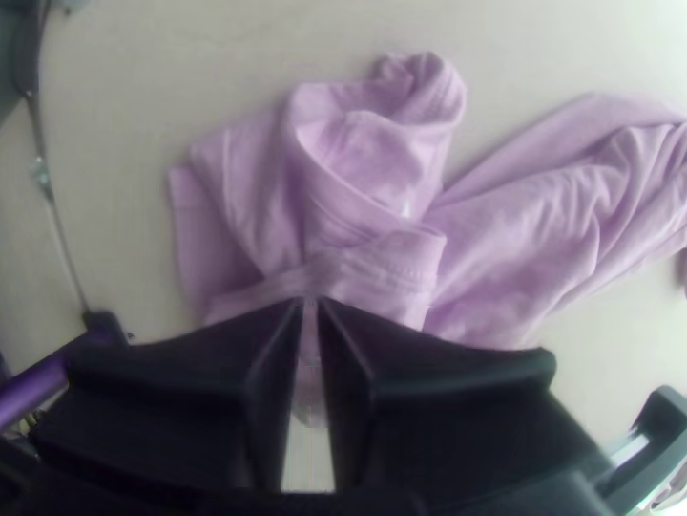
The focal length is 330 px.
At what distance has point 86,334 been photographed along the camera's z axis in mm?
208

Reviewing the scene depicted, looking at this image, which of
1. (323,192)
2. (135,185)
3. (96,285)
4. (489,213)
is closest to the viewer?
(323,192)

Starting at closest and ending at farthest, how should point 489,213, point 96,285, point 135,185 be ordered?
point 489,213 → point 135,185 → point 96,285

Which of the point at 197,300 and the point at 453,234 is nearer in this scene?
the point at 453,234

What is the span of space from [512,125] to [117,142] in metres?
0.256

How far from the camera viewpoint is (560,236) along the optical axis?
13.9 cm

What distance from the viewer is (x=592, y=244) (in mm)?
134

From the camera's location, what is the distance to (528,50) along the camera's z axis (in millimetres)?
139

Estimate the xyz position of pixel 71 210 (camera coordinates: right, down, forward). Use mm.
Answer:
(-226, -32, 202)

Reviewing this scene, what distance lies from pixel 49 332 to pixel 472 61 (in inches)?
18.31

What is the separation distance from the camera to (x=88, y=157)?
7.32 inches

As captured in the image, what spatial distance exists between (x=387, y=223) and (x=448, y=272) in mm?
45

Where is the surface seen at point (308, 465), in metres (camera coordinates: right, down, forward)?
(-0.026, 0.185, 0.246)

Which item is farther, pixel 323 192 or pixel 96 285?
pixel 96 285

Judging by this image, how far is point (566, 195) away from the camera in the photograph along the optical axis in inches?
5.29

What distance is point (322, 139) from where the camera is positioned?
0.408ft

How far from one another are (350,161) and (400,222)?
3.1cm

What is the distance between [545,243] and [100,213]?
292 mm

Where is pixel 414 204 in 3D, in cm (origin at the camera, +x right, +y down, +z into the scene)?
(3.1, -2.2, 13.7)

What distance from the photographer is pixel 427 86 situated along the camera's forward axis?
0.135 m

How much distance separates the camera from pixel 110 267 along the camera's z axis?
0.691ft

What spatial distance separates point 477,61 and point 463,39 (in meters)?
0.015

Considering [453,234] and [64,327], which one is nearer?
[453,234]
